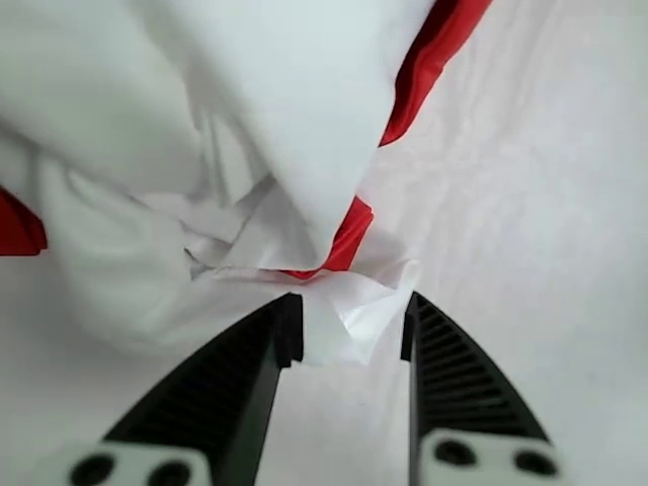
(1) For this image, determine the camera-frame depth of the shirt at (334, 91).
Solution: 9.7 cm.
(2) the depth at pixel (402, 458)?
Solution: 22.1 cm.
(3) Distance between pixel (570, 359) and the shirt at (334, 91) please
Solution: 16.6 cm.
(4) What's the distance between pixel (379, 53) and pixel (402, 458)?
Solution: 19.0 cm.
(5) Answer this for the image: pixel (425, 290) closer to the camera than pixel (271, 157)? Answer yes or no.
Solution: No.
